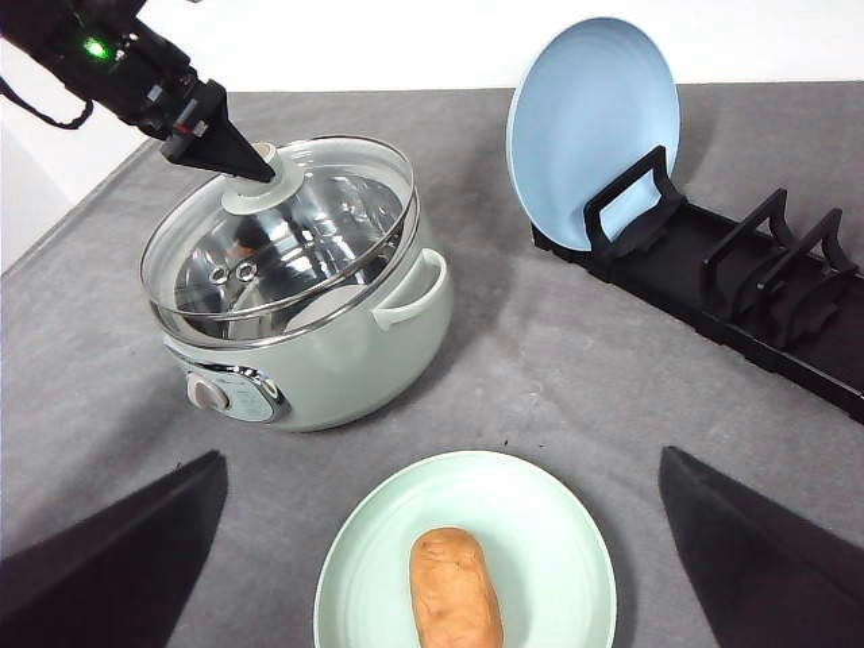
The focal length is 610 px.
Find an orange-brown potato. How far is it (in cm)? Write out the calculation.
Location: (454, 600)
Opposite edges: (412, 597), (491, 584)
Apparent span = √((491 − 412)² + (597 − 584)²) = 80 px
Actual span ≈ 4.9 cm
Depth = focal length × actual span ÷ apparent span = 610 × 4.9 ÷ 80 = 37.4 cm
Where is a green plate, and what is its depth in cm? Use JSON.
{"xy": [547, 556], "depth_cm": 42.0}
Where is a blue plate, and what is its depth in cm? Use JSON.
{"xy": [596, 100], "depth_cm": 55.9}
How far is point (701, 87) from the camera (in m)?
0.73
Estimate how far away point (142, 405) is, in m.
0.62
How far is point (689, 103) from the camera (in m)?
0.72
